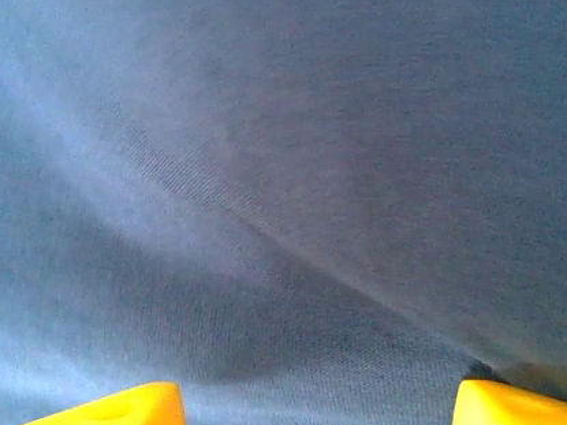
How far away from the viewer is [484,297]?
8.4cm

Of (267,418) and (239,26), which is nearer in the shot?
(239,26)

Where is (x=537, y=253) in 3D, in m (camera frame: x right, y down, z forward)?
(0.037, 0.006, 0.077)

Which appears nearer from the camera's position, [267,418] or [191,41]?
[191,41]

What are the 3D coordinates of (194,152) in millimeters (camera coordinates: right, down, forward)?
(-17, -11, 102)

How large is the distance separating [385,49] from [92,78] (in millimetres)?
61

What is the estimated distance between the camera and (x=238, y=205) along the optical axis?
101mm

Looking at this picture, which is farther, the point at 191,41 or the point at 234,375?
the point at 234,375

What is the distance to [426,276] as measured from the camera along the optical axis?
87mm

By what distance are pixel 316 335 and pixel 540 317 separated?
4.0 centimetres

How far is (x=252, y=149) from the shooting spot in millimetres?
96

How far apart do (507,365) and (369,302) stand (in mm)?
25

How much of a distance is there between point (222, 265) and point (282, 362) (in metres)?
0.023

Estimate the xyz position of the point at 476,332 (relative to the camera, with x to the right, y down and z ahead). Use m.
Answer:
(0.031, 0.020, 0.086)

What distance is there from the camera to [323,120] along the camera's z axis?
8.8 centimetres

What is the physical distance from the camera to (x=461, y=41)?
0.073 m

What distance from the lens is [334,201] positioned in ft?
0.300

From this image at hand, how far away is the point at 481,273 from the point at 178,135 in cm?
6.0

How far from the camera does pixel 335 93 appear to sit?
3.35 inches

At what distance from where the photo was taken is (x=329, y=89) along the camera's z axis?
0.085 metres

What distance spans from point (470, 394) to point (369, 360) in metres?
0.021
